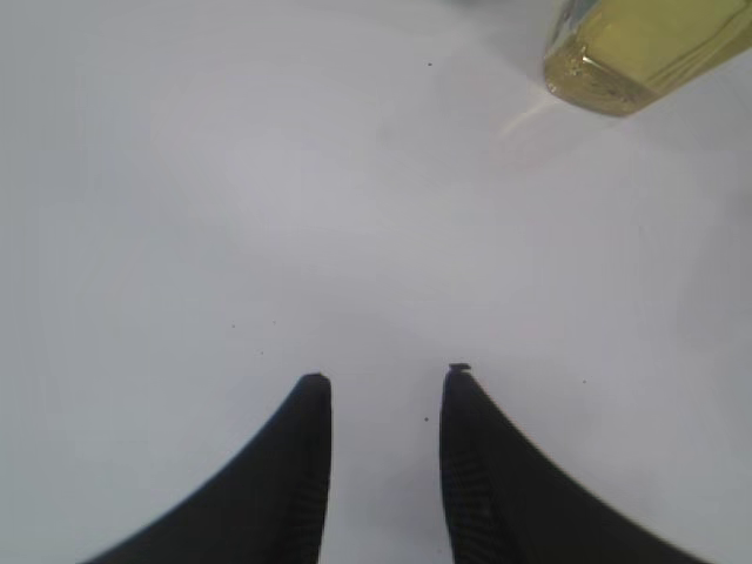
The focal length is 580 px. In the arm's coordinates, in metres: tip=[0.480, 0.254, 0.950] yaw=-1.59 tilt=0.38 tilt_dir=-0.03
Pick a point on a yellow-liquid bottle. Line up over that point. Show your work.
Yellow-liquid bottle: pixel (619, 53)
Where the gripper would land: (380, 325)
Gap right in the picture ≈ 0.105 m
Gap up in the picture ≈ 0.126 m
Picture right, in the arm's axes = (cos(yaw), sin(yaw)) = (cos(-1.59), sin(-1.59)) = (-0.019, -1.000)
Picture up, in the arm's axes = (-sin(yaw), cos(yaw)) = (1.000, -0.019)
Move = gap right · picture right + gap up · picture up = 0.105 · (-0.019, -1.000) + 0.126 · (1.000, -0.019) = (0.124, -0.107) m
New position = tip + move = (0.480, 0.254) + (0.124, -0.107) = (0.604, 0.147) m
Distance to move = √(0.124² + (-0.107)²) = 0.164 m
Already lined up (within 0.02 m)? 0.164 ≥ 0.02, so no
